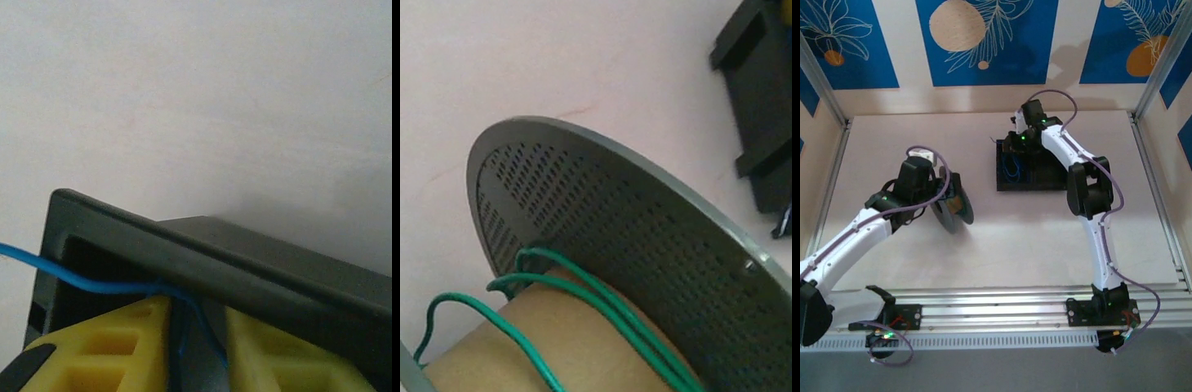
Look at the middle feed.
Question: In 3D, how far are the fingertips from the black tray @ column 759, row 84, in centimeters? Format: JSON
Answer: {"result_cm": 26.7}

